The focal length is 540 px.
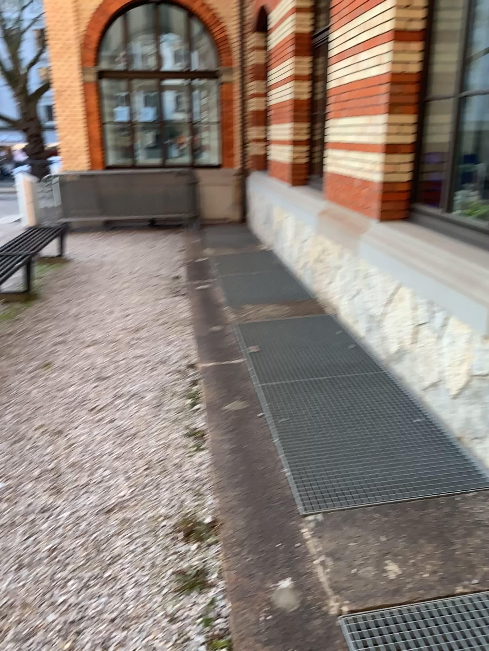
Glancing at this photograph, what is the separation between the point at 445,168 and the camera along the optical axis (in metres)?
3.91

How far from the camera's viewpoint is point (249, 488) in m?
2.59

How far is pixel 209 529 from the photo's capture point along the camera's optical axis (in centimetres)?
234

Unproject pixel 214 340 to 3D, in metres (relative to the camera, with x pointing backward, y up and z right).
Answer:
(-4.43, -0.18, -0.24)

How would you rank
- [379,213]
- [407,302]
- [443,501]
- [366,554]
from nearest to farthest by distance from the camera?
[366,554] < [443,501] < [407,302] < [379,213]

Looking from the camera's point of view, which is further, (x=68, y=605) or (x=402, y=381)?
(x=402, y=381)

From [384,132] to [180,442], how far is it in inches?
114

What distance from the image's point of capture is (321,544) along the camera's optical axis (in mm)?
2191

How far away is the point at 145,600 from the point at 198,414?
140cm

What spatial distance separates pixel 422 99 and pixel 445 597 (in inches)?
137

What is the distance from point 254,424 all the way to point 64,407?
1.24 metres

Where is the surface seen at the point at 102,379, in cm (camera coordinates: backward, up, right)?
(-382, -43, -100)

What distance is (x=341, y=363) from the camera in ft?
12.6

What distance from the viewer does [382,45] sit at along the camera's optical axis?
4.22 meters

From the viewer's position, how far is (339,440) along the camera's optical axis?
2.93 meters

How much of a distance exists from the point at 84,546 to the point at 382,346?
2.61m

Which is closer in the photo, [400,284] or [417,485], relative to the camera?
[417,485]

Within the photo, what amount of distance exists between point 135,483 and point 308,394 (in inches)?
50.1

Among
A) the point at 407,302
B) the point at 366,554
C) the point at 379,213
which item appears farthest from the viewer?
the point at 379,213

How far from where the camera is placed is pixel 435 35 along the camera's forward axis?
3877mm

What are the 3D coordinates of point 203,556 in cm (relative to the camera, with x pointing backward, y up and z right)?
(-219, -97, -16)

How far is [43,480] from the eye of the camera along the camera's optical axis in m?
2.69
